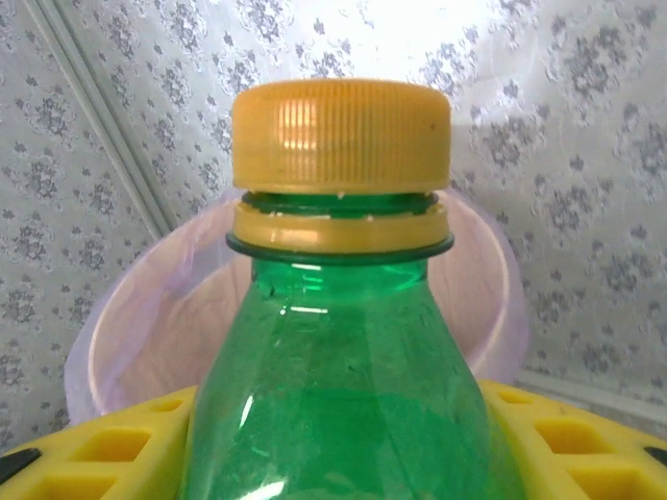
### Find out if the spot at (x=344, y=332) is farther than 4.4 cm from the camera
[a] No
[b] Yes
b

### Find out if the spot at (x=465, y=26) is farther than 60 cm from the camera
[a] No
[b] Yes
a

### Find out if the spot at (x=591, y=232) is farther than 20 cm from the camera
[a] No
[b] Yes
b

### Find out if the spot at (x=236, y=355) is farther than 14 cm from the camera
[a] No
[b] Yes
a

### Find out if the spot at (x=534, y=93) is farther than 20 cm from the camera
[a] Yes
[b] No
a

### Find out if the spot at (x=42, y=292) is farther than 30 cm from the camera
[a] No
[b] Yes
b

